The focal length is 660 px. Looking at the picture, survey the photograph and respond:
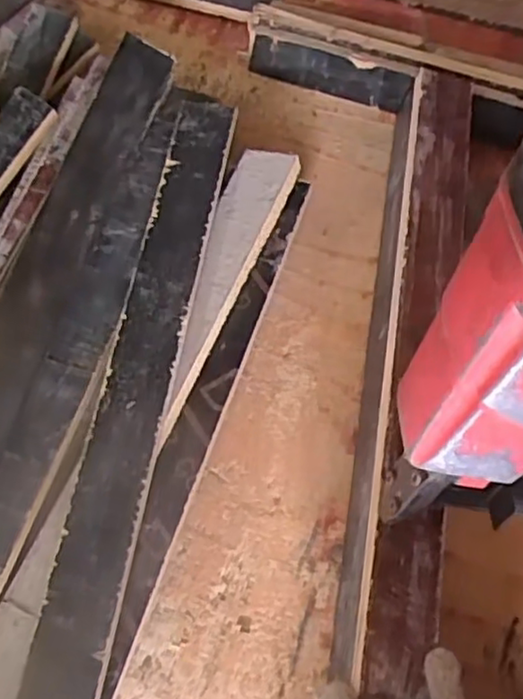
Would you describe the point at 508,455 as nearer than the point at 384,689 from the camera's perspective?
Yes

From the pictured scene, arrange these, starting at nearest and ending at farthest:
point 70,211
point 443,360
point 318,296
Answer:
point 443,360
point 70,211
point 318,296

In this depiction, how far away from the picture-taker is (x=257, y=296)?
1.675 ft

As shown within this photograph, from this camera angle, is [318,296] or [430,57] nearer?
[318,296]

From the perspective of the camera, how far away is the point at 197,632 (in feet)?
1.431

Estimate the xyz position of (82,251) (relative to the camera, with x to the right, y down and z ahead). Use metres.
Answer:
(-0.135, -0.074, 0.495)

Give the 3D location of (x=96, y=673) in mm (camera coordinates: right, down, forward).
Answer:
(-98, 191, 377)

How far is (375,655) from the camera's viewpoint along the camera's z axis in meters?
0.379

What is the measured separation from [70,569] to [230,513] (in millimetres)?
121

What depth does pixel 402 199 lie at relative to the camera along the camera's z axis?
1.725ft

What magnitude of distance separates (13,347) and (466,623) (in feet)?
1.190

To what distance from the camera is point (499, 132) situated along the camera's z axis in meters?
0.600

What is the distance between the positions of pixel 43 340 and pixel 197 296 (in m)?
0.115

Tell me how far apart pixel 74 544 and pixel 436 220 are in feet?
1.143

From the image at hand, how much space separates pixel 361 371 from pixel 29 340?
0.251 metres

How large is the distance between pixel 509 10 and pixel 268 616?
2.248 feet

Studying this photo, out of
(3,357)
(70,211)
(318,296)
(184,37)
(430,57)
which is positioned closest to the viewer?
(3,357)

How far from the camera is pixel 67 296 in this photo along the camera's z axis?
0.474 metres

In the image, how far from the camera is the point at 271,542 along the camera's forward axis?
0.463m

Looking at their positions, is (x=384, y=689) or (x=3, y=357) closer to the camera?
(x=384, y=689)

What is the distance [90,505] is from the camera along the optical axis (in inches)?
16.35

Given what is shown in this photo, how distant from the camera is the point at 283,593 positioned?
17.59 inches

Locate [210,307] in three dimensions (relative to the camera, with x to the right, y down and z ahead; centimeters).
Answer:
(-3.8, -3.1, 48.6)
